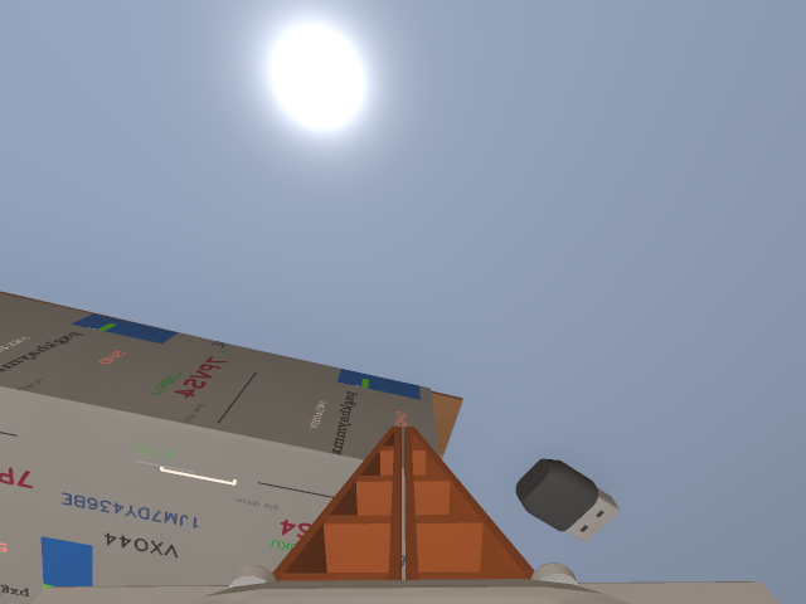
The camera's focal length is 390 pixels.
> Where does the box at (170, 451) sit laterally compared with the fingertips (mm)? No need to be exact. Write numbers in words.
Fifty-seven millimetres to the left.
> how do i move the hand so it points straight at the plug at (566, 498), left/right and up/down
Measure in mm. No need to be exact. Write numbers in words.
Sixty millimetres to the right, then fifty millimetres down.
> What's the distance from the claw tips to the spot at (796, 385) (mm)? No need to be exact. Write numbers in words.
One hundred forty-nine millimetres.
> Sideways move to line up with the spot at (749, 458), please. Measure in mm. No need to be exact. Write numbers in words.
One hundred thirty-four millimetres to the right.
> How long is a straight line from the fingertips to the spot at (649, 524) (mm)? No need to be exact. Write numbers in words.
One hundred thirty-four millimetres.
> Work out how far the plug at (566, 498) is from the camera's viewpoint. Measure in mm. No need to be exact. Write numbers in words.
One hundred forty-two millimetres.
